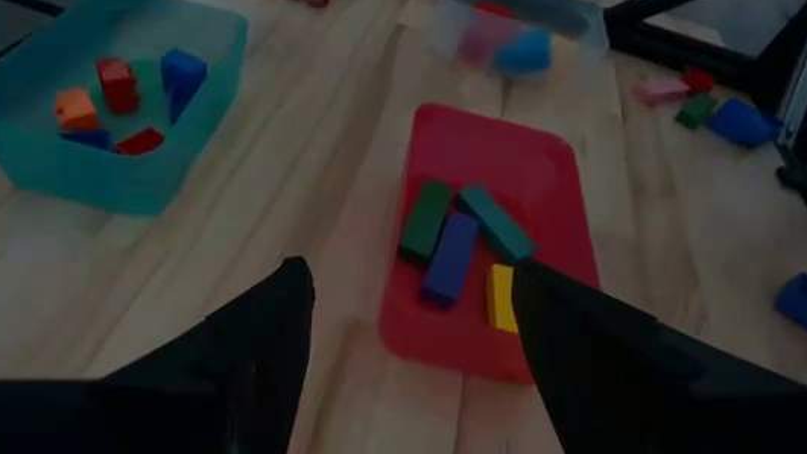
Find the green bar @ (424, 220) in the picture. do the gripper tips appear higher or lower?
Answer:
lower
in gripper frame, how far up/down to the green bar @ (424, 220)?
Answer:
down 3.3 inches
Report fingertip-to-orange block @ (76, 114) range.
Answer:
13.0 inches
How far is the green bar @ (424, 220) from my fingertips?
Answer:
10.1 inches
